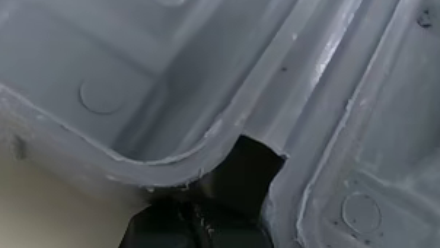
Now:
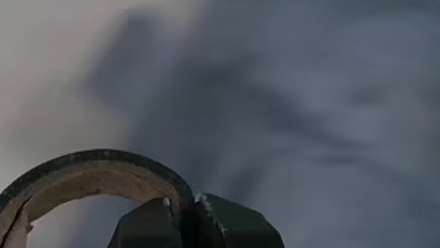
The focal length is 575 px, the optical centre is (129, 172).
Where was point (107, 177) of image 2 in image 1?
moved
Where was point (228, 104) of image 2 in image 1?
out of view
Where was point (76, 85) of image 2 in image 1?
out of view
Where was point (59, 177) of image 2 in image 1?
moved
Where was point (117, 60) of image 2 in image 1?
out of view
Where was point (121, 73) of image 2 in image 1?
out of view
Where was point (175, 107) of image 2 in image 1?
out of view
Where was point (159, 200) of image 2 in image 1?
on the gripper
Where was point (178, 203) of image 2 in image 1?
on the gripper
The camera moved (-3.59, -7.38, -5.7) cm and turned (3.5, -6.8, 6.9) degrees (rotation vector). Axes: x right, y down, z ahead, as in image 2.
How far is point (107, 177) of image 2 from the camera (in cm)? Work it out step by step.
Match in image 1: it moved, so can't triangulate
Depth by eye ≈ 10.4 cm
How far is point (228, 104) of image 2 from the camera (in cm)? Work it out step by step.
Match in image 1: out of view, so can't triangulate
Depth by eye ≈ 20.4 cm
